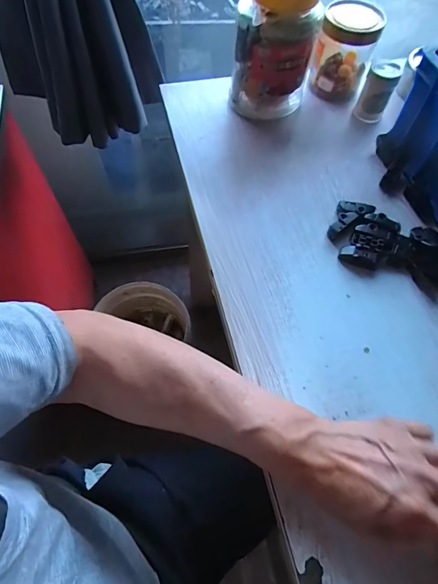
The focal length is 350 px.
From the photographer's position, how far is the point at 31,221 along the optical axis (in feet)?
3.360

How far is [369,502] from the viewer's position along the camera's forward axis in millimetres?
264

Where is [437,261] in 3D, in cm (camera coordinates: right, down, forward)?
(25.3, -3.5, 41.1)

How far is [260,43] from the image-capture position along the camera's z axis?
448 mm

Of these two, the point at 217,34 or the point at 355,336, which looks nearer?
the point at 355,336

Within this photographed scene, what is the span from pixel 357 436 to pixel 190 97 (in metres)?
0.533

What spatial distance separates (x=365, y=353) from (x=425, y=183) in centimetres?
25.8

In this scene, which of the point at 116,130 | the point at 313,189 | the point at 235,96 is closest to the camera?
the point at 313,189

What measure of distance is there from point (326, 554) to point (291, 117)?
0.555 metres

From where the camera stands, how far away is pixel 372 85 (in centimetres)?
51.5

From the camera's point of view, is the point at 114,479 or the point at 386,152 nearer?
the point at 114,479

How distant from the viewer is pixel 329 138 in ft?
1.781

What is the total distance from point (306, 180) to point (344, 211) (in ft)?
0.271

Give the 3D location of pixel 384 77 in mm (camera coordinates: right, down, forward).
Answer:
(232, -302, 499)

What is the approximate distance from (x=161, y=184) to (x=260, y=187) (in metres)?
0.911

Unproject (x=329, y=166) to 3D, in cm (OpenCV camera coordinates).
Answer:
(15.8, -17.9, 50.7)

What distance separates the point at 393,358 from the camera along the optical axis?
1.243 ft

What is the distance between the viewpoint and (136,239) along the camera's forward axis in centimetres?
146.5

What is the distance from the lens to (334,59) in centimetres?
57.3

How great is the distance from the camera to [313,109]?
0.569 m

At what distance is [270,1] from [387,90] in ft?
0.671

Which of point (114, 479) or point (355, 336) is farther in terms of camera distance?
point (114, 479)

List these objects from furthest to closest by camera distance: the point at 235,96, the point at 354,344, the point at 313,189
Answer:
the point at 235,96 > the point at 313,189 > the point at 354,344
